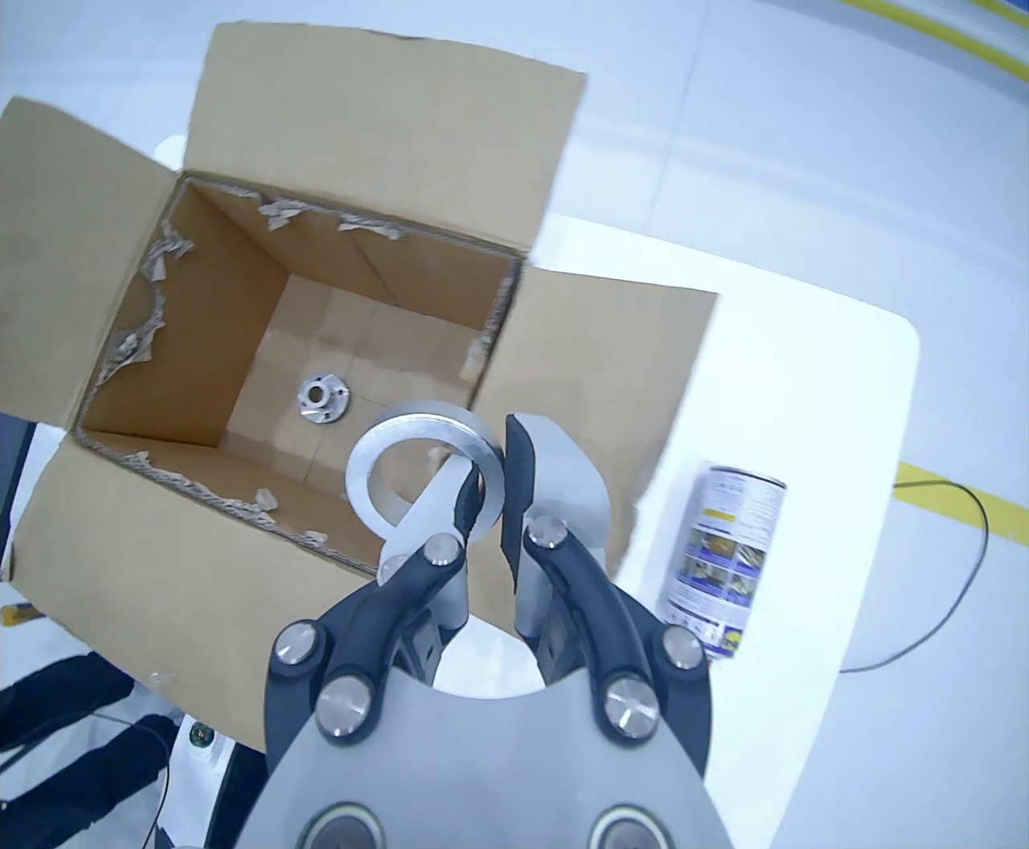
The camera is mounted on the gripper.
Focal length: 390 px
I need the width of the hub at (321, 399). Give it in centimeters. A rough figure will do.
About 6 cm.
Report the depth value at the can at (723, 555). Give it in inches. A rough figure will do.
About 13 in.
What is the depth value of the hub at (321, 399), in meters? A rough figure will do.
About 0.42 m.
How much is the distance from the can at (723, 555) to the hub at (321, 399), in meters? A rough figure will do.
About 0.42 m.
